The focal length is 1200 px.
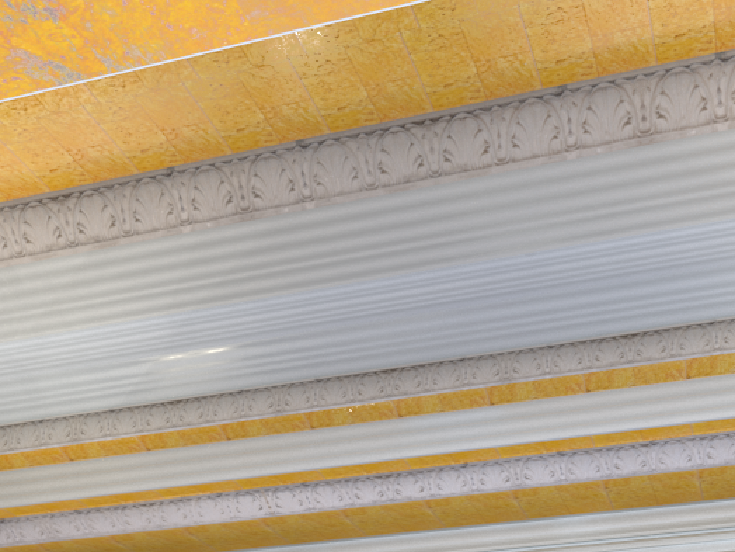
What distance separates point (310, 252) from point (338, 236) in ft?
0.47

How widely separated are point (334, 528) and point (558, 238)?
79.2 inches

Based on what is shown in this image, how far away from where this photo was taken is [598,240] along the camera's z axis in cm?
513

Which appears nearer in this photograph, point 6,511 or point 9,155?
point 9,155

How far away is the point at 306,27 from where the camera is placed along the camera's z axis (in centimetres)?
228

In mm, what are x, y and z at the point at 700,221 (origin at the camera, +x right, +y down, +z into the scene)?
(1308, -207, 5012)

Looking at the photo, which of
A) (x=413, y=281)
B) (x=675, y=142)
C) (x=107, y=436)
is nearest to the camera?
(x=675, y=142)

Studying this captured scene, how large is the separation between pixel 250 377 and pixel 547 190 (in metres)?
1.66

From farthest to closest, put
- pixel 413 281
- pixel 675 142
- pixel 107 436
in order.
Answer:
1. pixel 107 436
2. pixel 413 281
3. pixel 675 142

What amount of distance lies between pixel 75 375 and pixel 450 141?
2194 millimetres

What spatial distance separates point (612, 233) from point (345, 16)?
3039 millimetres

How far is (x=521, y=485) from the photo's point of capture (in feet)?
18.7

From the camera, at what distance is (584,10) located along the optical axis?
4.80 meters

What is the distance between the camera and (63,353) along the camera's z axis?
6012 mm

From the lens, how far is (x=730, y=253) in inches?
203

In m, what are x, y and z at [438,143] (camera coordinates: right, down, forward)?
(0.29, -0.50, 5.28)

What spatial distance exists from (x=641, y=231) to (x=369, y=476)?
5.63 ft

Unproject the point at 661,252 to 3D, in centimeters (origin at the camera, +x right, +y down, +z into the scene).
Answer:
(120, -10, 518)

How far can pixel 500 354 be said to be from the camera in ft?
18.2

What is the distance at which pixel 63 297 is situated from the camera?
5.83 metres

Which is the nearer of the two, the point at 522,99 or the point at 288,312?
the point at 522,99

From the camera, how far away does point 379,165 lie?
5.35 metres

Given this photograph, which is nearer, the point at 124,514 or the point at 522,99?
the point at 522,99
